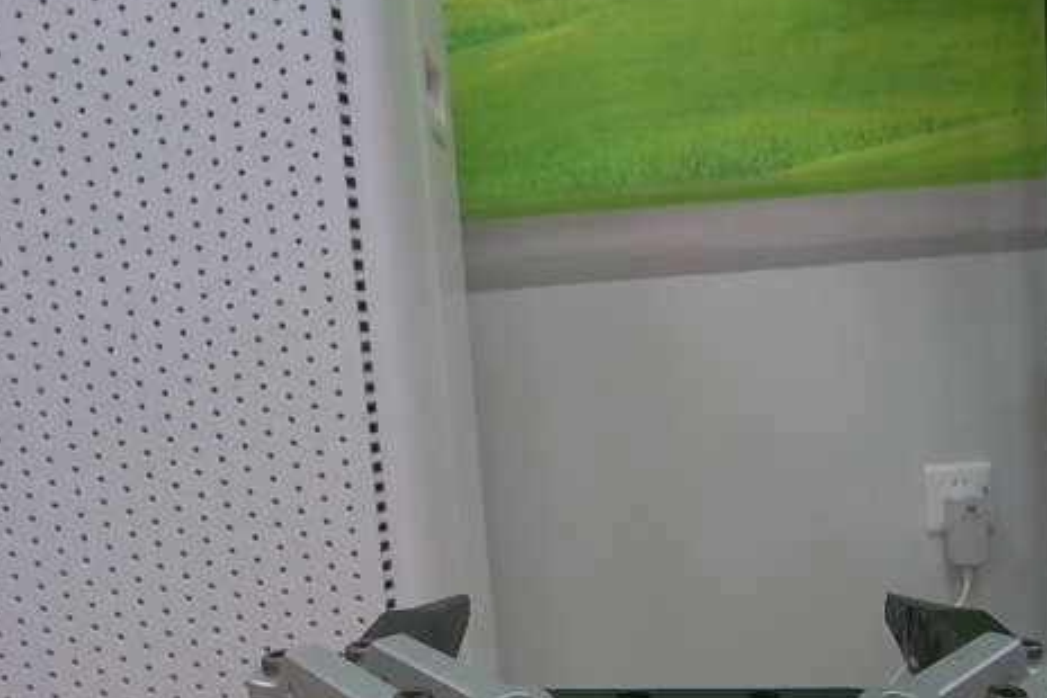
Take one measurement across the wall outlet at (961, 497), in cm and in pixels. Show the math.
Physical size ≈ 7.7 cm
Edges: (924, 497), (989, 497)
Apparent size = 989 − 924 = 65 px
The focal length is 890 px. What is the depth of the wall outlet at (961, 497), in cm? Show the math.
Depth = focal length × physical size / apparent size = 890 × 7.7 / 65 = 105.4 cm
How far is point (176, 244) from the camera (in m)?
0.59
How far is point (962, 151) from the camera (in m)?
1.05
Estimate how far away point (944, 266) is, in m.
1.06
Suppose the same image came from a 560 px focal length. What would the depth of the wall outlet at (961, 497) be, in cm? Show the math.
Depth = focal length × physical size / apparent size = 560 × 7.7 / 65 = 66.3 cm
